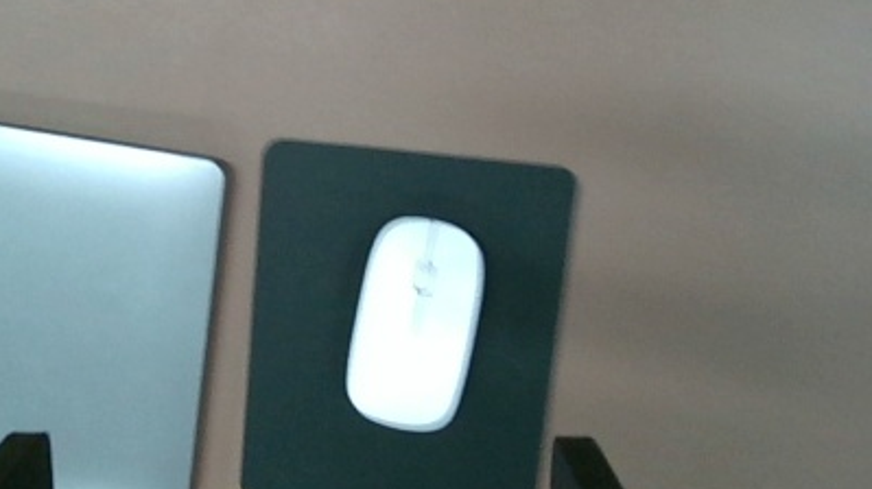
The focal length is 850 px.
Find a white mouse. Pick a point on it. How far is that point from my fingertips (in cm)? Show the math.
Where the fingertips would meet: at (301, 479), depth ~ 16.4 cm
White mouse: at (422, 282), depth ~ 43.1 cm
Forward = object depth - fingertip depth = 43.1 - 16.4 = 26.7 cm
Right of the fingertips ~ 4.5 cm
Down from the fingertips ~ 0.0 cm
Straight-line distance = sqrt(forward**2 + right**2 + down**2) = sqrt(26.7**2 + 4.5**2 + 0.0**2) = 27.1 cm
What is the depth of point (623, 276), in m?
0.44
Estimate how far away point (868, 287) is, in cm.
42.8
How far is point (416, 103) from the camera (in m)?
0.44
